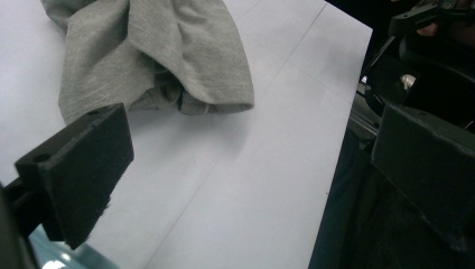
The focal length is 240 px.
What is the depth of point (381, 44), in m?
0.923
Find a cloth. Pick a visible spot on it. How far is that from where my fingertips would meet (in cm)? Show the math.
Where the fingertips would meet: pixel (248, 124), depth ≈ 10.8 cm
Cloth: pixel (151, 55), depth ≈ 16.1 cm
Ahead = object depth − fingertip depth = 16.1 − 10.8 = 5.3 cm
Right of the fingertips ≈ -6.2 cm
Down from the fingertips ≈ -4.8 cm
Straight-line distance = √(ahead² + right² + down²) = √(5.3² + (-6.2)² + (-4.8)²) = 9.5 cm
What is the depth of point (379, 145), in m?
0.087
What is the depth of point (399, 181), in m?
0.077
